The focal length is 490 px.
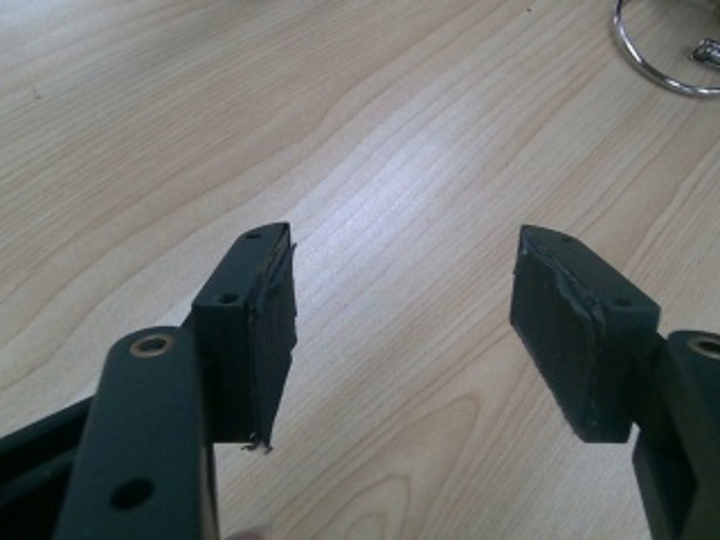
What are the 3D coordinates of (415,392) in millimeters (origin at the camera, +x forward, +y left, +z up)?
(170, -19, -43)

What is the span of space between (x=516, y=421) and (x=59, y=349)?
157mm

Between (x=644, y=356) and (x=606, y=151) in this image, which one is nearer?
(x=644, y=356)

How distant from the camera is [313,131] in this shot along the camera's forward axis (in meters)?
0.210

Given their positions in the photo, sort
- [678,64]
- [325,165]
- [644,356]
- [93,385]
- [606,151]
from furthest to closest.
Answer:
[678,64] → [606,151] → [325,165] → [93,385] → [644,356]

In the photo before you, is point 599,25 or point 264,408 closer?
point 264,408

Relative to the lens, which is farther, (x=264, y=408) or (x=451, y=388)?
(x=451, y=388)

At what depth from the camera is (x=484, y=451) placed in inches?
6.45

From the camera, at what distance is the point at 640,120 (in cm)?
23.6

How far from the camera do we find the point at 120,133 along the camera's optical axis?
0.200 meters

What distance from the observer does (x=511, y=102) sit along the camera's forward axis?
0.231 metres

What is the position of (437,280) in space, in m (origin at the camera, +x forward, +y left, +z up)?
(0.188, -0.030, -0.004)

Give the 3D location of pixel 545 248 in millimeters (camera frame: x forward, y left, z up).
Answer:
(98, -38, 4)

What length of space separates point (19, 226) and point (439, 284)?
0.157 m

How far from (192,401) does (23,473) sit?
1.01 inches

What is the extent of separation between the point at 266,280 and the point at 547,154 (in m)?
0.176

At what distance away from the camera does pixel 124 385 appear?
0.066 meters

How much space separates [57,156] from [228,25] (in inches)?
3.86

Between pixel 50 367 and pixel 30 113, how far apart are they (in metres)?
0.108

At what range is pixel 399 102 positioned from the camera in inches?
8.76

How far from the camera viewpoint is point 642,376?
0.078 meters

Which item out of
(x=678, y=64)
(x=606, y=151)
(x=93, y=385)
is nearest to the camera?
(x=93, y=385)

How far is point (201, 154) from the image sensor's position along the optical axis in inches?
7.87
